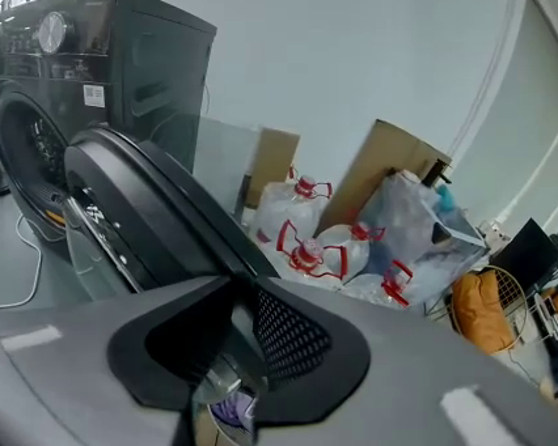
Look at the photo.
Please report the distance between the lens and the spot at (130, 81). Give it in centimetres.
roughly 20.2 cm
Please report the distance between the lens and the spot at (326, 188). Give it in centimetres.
roughly 83.6 cm
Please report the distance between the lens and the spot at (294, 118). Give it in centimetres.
roughly 87.5 cm
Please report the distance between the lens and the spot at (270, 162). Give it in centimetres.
roughly 99.8 cm
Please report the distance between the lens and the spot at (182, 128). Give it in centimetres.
roughly 51.9 cm
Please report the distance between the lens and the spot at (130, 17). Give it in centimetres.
roughly 12.9 cm
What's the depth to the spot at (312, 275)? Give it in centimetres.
roughly 51.9 cm
